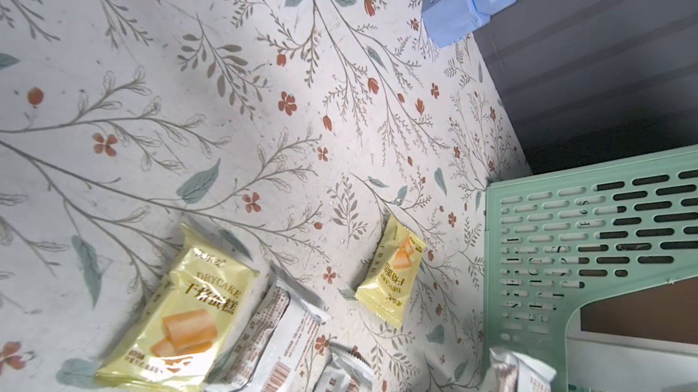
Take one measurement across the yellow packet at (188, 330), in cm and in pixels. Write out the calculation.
Actual span: about 4.4 cm
Edge pixels: (146, 306), (219, 348)
Apparent span = sqrt((219 - 146)^2 + (348 - 306)^2) = 84 px
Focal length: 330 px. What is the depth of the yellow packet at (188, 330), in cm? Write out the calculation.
Distance from the camera = focal length * actual span / apparent span = 330 * 4.4 / 84 = 17.3 cm
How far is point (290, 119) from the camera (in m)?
0.255
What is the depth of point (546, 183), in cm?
39.8
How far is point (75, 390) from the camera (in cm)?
16.1
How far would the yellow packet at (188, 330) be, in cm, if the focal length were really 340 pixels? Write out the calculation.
Distance from the camera = focal length * actual span / apparent span = 340 * 4.4 / 84 = 17.8 cm
